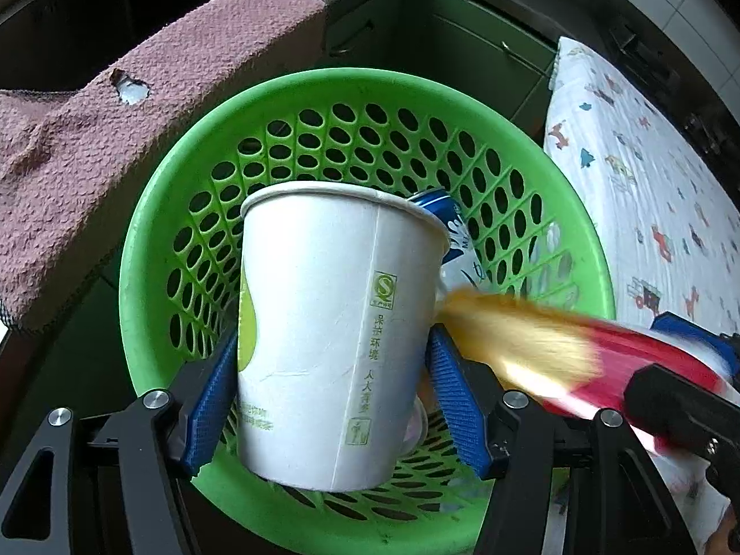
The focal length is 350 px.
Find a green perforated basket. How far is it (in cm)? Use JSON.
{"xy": [395, 133], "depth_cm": 24.8}
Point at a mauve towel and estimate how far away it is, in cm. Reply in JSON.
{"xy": [59, 166], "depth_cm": 16.7}
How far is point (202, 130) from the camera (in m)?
0.164
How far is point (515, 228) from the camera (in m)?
0.242
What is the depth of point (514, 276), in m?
0.246
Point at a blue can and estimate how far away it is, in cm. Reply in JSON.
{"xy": [461, 269], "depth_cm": 22.4}
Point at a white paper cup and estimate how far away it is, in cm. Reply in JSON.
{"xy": [340, 264], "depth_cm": 9.0}
